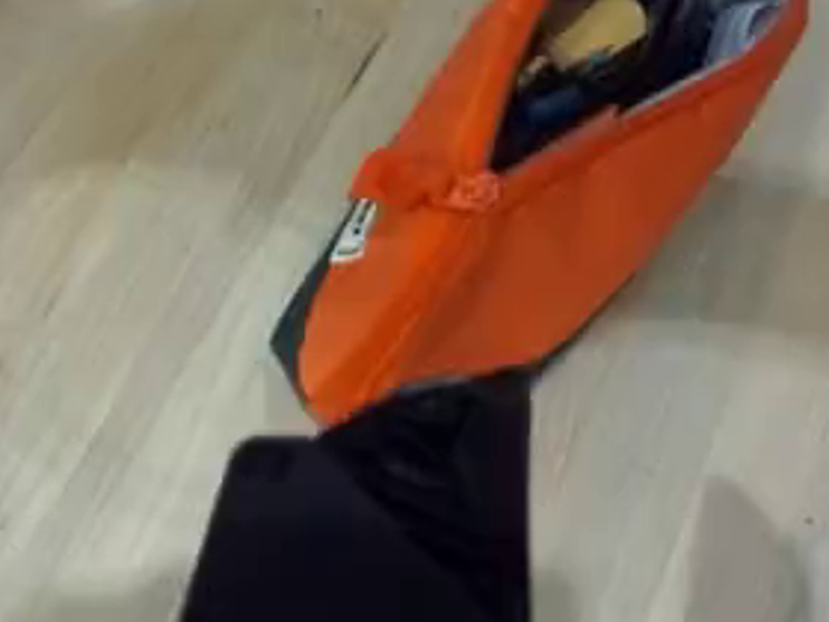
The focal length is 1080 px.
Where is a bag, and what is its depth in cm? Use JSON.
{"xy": [525, 191], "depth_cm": 31.5}
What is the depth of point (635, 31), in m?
0.415
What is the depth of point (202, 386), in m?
0.375
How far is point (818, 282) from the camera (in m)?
0.428
